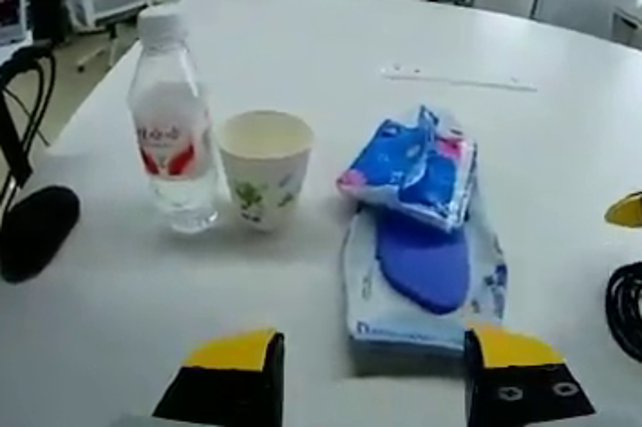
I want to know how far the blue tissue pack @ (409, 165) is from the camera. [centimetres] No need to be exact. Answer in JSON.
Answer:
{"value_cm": 34}
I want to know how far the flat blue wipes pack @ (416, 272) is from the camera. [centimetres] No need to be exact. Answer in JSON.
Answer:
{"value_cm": 27}
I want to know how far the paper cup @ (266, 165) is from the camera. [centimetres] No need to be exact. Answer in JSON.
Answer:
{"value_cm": 25}
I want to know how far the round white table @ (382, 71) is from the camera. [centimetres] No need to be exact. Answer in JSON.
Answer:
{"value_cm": 60}
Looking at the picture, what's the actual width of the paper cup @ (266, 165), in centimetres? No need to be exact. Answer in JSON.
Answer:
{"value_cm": 6}
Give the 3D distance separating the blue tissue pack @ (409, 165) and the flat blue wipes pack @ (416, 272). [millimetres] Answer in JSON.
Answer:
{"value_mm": 102}
